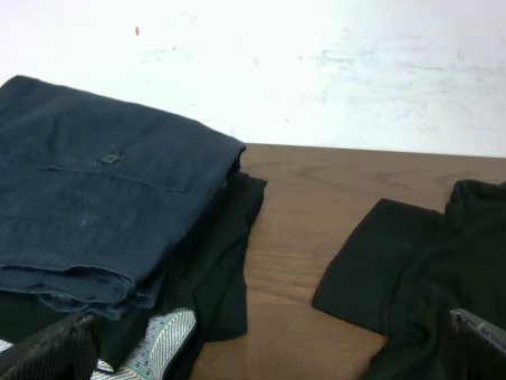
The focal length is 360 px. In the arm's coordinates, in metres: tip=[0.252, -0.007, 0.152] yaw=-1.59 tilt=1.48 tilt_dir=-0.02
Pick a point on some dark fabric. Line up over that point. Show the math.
Dark fabric: at (5, 314)
Going straight down, the gripper lands: below the picture
Offset right in the picture ~ -0.159 m
Offset up in the picture ~ 0.089 m
Picture right, in the arm's axes = (cos(yaw), sin(yaw)) = (cos(-1.59), sin(-1.59)) = (-0.019, -1.000)
Picture up, in the arm's axes = (-sin(yaw), cos(yaw)) = (1.000, -0.019)
Move = offset right * picture right + offset up * picture up = -0.159 * (-0.019, -1.000) + 0.089 * (1.000, -0.019) = (0.092, 0.157) m
Target = tip + move = (0.252, -0.007) + (0.092, 0.157) = (0.344, 0.150) m
Distance to move = sqrt(0.092**2 + 0.157**2) = 0.182 m
Lined up already (within 0.02 m)? 0.182 >= 0.02, so no
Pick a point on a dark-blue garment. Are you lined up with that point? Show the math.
Dark-blue garment: at (69, 179)
Going straight down, the gripper lands: below the picture
Offset right in the picture ~ -0.149 m
Offset up in the picture ~ 0.176 m
Picture right, in the arm's axes = (cos(yaw), sin(yaw)) = (cos(-1.59), sin(-1.59)) = (-0.019, -1.000)
Picture up, in the arm's axes = (-sin(yaw), cos(yaw)) = (1.000, -0.019)
Move = offset right * picture right + offset up * picture up = -0.149 * (-0.019, -1.000) + 0.176 * (1.000, -0.019) = (0.179, 0.146) m
Target = tip + move = (0.252, -0.007) + (0.179, 0.146) = (0.431, 0.139) m
Distance to move = sqrt(0.179**2 + 0.146**2) = 0.231 m
Lined up (within 0.02 m)? 0.231 >= 0.02, so no
